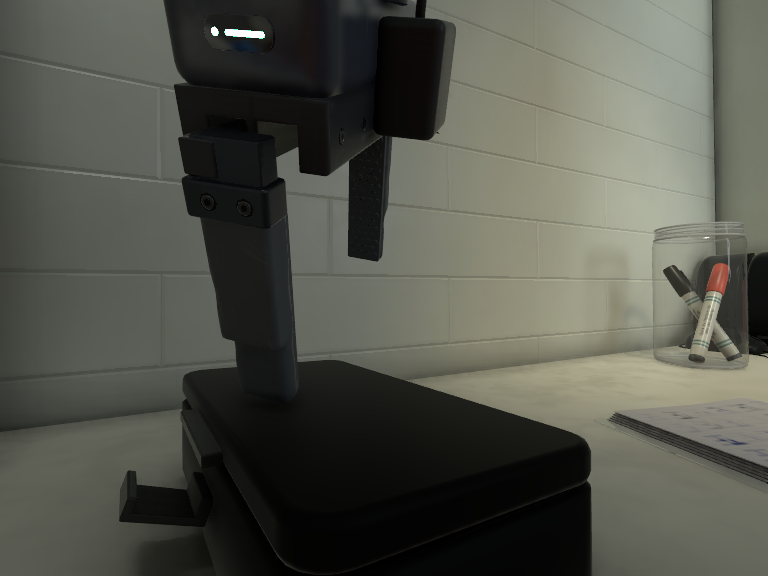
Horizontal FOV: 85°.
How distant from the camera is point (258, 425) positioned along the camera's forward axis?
13.3cm

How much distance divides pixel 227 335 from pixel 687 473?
0.788ft

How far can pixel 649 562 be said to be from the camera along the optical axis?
0.149 m

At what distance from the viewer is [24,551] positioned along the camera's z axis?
15.8cm

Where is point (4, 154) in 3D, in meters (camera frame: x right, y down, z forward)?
(-0.272, -0.096, 0.302)

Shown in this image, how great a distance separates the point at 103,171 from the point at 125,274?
0.270 ft

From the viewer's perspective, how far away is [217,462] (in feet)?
0.411

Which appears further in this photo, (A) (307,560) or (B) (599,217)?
(B) (599,217)

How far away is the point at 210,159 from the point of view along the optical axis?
4.26 inches

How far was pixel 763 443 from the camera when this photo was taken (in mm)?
245

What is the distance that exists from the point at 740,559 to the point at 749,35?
986 mm

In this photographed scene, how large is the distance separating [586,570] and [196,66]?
0.565 feet

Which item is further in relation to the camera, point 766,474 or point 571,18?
point 571,18

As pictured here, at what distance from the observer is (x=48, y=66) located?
315 mm

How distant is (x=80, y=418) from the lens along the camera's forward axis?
1.055 feet

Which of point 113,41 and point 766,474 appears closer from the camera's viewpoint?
point 766,474

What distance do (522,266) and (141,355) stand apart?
1.452 ft

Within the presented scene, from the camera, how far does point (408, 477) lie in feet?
0.313

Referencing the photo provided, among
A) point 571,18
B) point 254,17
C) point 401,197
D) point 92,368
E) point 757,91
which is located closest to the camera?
point 254,17

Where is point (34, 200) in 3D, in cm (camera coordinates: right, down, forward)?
(-25.7, -6.4, 31.0)

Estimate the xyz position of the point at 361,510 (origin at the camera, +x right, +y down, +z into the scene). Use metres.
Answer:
(-0.004, 0.043, 0.081)

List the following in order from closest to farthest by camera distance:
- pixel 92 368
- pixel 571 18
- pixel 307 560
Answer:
pixel 307 560 < pixel 92 368 < pixel 571 18

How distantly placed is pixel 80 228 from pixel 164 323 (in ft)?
0.310
